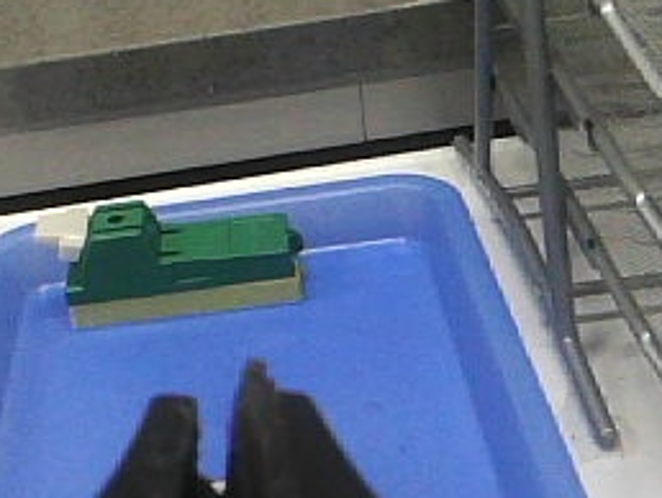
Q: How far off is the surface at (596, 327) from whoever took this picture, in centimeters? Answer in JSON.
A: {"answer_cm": 59.8}
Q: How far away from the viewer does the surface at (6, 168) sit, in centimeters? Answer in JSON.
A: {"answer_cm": 74.6}
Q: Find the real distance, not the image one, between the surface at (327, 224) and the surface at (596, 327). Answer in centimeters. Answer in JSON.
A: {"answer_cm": 15.2}
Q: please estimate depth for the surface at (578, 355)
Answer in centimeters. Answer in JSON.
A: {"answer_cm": 55.9}
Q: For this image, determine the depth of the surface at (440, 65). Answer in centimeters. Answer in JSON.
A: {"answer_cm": 74.7}
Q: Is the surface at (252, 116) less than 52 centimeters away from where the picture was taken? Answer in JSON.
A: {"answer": false}
